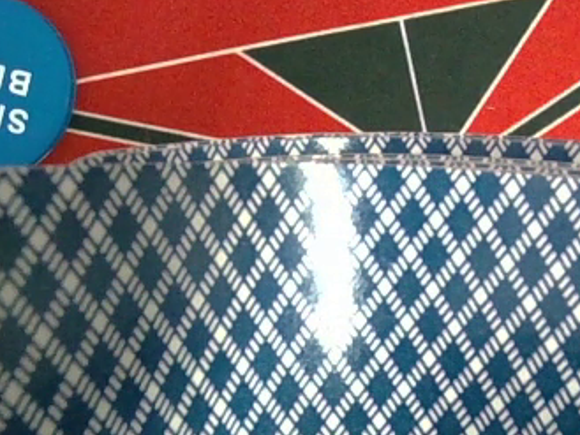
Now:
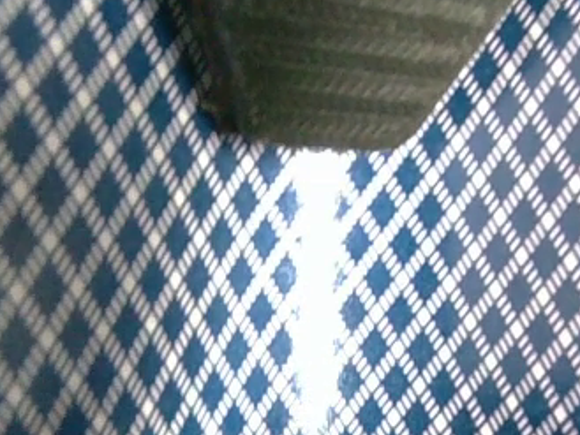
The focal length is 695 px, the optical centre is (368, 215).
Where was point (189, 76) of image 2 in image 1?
moved
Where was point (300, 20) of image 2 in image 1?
out of view
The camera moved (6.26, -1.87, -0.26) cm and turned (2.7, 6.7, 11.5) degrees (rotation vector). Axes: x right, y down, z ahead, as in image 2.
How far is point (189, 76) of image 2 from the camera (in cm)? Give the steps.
Same point in image 1: it moved, so can't triangulate
Depth ≈ 5.3 cm
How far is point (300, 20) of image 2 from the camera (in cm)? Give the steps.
Same point in image 1: out of view, so can't triangulate
Depth ≈ 5.0 cm
